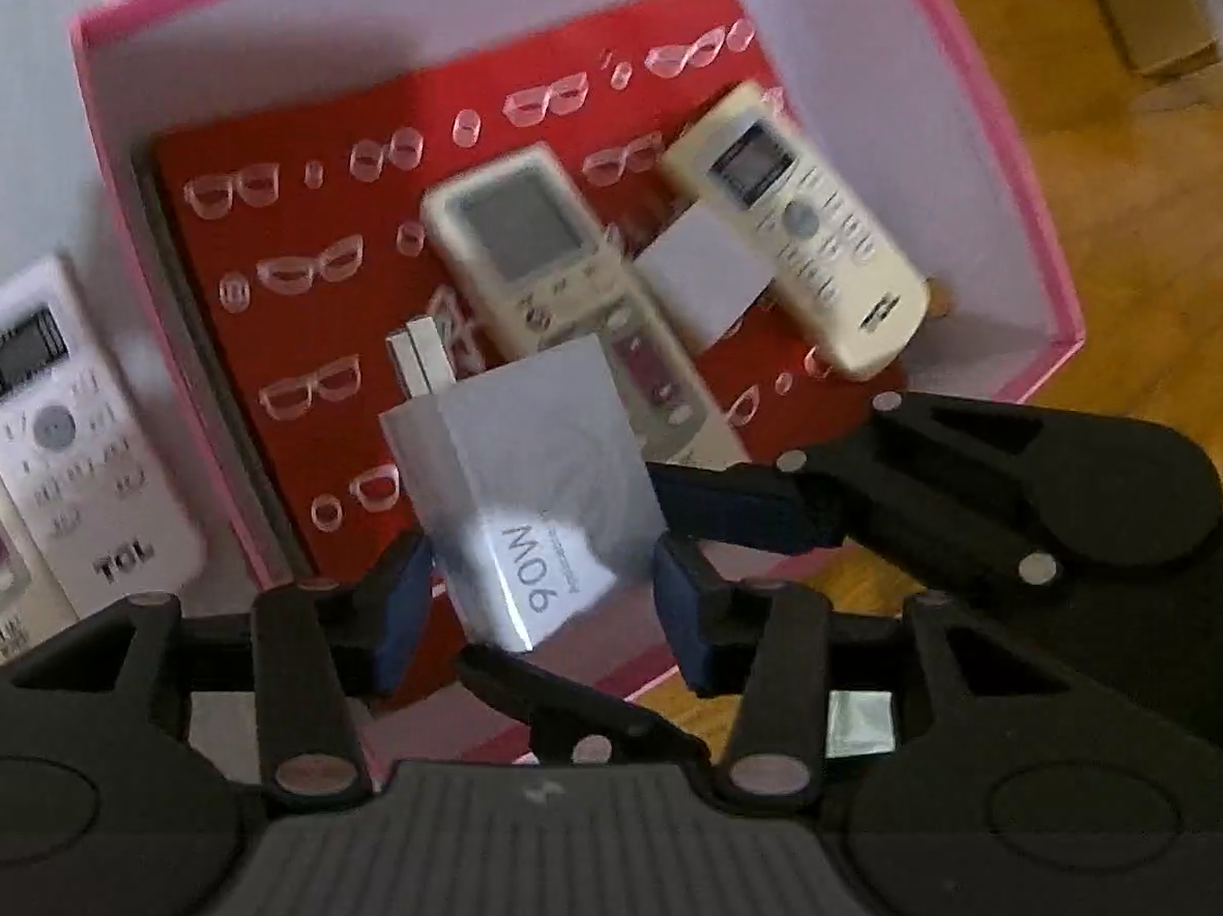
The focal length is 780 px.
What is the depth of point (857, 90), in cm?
29.7
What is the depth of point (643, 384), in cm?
25.3
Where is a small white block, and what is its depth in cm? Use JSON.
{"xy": [700, 282], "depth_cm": 26.9}
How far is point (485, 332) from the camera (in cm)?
25.6
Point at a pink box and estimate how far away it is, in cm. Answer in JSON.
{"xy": [1037, 230], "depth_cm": 24.9}
